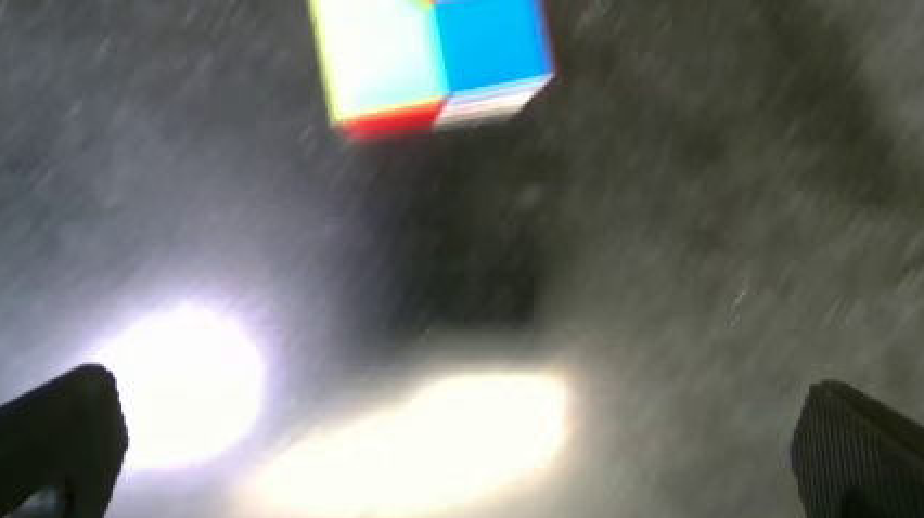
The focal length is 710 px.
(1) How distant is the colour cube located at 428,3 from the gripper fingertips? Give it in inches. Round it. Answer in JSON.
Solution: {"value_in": 4}
